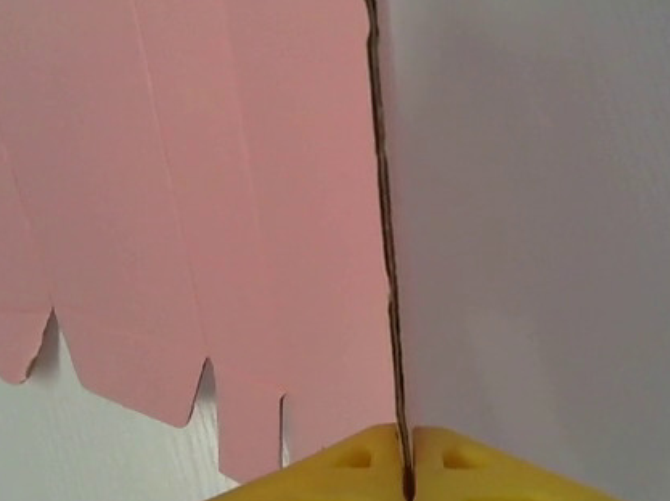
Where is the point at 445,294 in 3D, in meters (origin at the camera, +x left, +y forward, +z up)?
(-0.046, 0.259, -0.018)

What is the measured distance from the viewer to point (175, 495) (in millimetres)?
283

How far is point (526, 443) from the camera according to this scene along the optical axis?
0.250 m

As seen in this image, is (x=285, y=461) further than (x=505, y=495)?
Yes

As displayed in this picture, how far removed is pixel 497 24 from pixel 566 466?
0.606ft

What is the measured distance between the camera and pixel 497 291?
0.254 metres

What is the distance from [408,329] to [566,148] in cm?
10.0

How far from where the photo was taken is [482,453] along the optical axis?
0.267 ft

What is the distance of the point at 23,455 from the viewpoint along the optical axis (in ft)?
0.992

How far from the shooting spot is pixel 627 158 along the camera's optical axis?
24.3 centimetres

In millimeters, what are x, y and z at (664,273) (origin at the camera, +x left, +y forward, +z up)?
(-132, 239, -10)

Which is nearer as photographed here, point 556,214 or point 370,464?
point 370,464

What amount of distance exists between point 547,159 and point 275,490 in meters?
0.210

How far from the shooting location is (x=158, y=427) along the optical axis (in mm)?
286

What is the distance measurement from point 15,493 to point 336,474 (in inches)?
10.96

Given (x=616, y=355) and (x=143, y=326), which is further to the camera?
(x=143, y=326)

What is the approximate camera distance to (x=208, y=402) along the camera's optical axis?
279 millimetres

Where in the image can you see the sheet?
(150,153)
